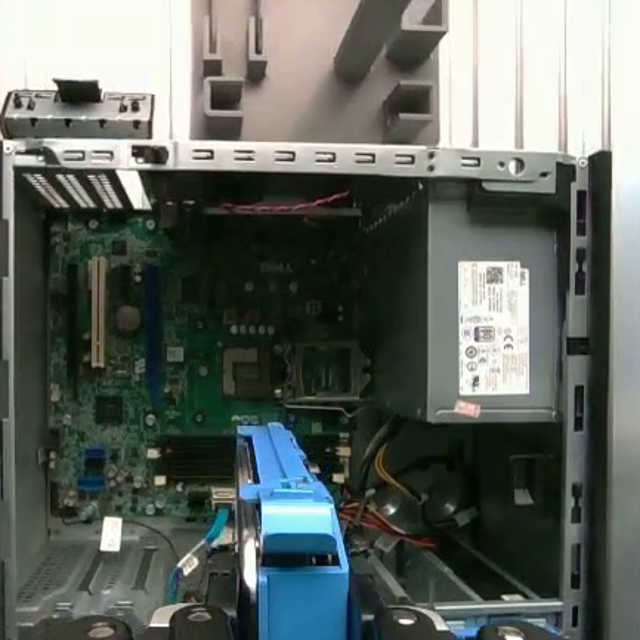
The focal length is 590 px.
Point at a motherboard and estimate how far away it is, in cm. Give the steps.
Position in the image: (195, 331)
Endpoints: (49, 366), (367, 369)
Apparent size = √((367 − 49)² + (369 − 366)²) = 318 px
Real size ≈ 25.0 cm
Depth = focal length × real size / apparent size = 590 × 25.0 / 318 = 46.4 cm
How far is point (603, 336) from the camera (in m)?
0.329
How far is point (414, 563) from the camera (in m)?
0.431
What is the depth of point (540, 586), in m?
0.374
